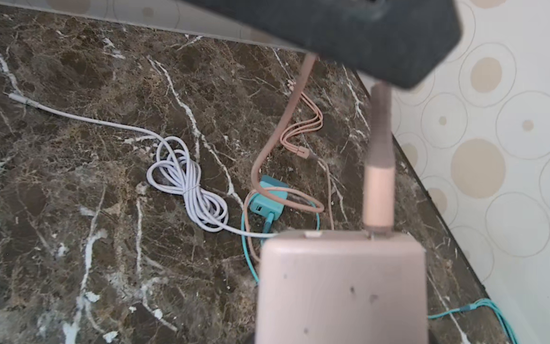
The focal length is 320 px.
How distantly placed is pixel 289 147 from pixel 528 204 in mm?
407

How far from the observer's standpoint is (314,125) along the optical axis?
585 mm

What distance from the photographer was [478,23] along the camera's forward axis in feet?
1.632

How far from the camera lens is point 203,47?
0.602m

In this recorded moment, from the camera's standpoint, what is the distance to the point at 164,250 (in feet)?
1.253

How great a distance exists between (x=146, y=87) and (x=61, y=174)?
165 millimetres

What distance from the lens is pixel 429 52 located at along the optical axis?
5.6cm

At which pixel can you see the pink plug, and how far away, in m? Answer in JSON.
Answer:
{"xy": [377, 190], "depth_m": 0.076}

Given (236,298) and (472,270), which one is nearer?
(236,298)

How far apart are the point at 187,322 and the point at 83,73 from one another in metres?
0.342

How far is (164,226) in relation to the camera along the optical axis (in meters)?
0.398

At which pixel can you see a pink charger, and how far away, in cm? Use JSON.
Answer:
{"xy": [339, 308], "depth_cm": 7.1}

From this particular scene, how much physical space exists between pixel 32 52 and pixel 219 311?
39.3 cm

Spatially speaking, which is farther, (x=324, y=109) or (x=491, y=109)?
(x=324, y=109)

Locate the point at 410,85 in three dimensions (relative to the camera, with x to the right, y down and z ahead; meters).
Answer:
(0.028, -0.016, 0.060)

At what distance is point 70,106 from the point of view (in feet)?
1.474

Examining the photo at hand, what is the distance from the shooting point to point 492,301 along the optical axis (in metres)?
0.512

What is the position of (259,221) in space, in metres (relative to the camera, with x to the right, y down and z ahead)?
(-0.015, 0.062, 0.437)

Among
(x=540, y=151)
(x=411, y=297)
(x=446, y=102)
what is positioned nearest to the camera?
(x=411, y=297)
